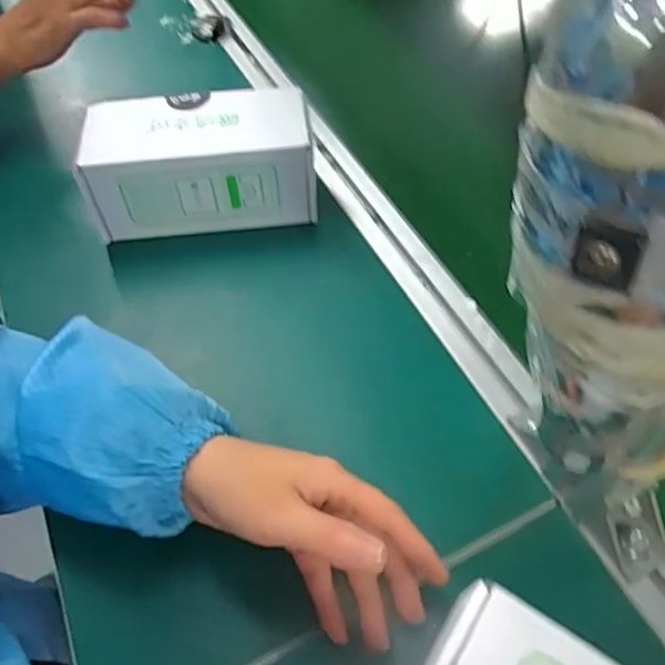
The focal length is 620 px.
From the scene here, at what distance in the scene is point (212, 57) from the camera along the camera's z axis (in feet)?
2.434

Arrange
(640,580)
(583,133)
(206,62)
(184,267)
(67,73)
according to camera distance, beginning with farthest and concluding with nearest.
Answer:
(67,73)
(206,62)
(184,267)
(640,580)
(583,133)

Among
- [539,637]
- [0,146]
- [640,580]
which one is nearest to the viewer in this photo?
[539,637]

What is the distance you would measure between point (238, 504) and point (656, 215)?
0.248m

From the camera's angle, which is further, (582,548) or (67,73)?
(67,73)

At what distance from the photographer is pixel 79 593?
0.386 metres

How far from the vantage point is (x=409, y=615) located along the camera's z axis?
363 millimetres

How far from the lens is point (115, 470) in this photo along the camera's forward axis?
329 millimetres

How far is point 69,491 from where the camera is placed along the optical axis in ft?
1.139

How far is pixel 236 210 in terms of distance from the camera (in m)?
0.530

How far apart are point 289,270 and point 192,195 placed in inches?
3.98

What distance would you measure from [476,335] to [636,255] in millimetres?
331

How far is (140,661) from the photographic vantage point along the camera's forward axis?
1.226ft

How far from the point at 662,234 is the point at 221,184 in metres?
0.407

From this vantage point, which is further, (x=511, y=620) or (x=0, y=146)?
(x=0, y=146)

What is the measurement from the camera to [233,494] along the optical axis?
32.6 centimetres

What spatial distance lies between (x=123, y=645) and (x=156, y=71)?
673mm

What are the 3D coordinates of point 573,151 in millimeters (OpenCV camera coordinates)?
(57, -43, 148)

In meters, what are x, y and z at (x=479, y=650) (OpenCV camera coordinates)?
(0.065, 0.141, 0.287)

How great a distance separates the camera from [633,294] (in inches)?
6.32

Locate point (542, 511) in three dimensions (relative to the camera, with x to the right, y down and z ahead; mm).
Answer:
(131, 111, 400)

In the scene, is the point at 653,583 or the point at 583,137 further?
the point at 653,583

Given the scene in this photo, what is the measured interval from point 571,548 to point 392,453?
0.127m
